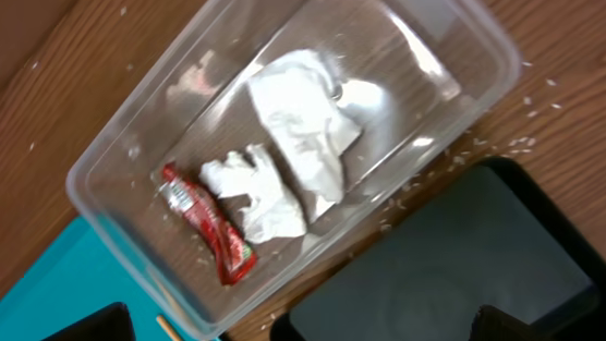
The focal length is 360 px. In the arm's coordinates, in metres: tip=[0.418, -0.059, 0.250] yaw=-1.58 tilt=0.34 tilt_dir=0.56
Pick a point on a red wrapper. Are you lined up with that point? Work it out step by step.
Red wrapper: at (188, 196)
Spot straight below the gripper: (350, 192)
Gap right in the image ~ -0.160 m
Gap up in the image ~ -0.006 m
Image right, in the arm's axes = (cos(yaw), sin(yaw)) = (cos(-1.58), sin(-1.58)) = (-0.009, -1.000)
Image up, in the arm's axes = (-sin(yaw), cos(yaw)) = (1.000, -0.009)
Move = gap right * image right + gap up * image up = -0.160 * (-0.009, -1.000) + (-0.006) * (1.000, -0.009) = (-0.005, 0.160) m
Goal = tip + move = (0.418, -0.059) + (-0.005, 0.160) = (0.413, 0.101) m
Distance to move = sqrt((-0.005)**2 + 0.160**2) = 0.160 m
Lined up (within 0.02 m)? 0.160 >= 0.02, so no
